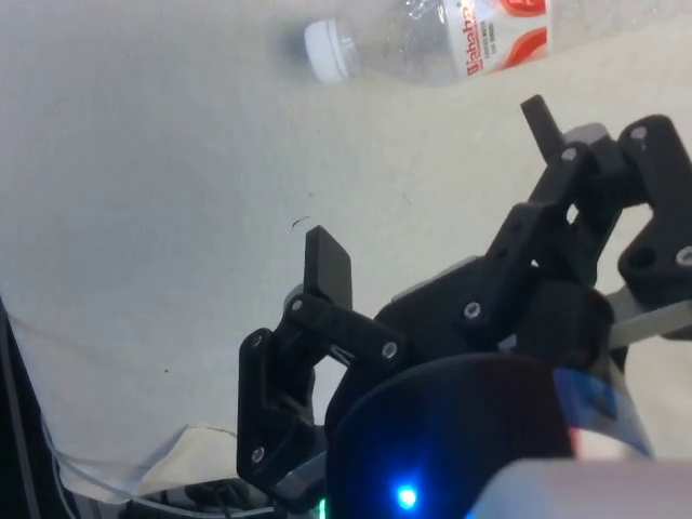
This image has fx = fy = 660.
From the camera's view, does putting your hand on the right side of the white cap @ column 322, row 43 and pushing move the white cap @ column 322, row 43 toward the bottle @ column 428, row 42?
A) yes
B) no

B

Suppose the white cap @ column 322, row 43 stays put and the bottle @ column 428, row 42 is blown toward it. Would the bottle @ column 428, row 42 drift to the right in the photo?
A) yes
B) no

B

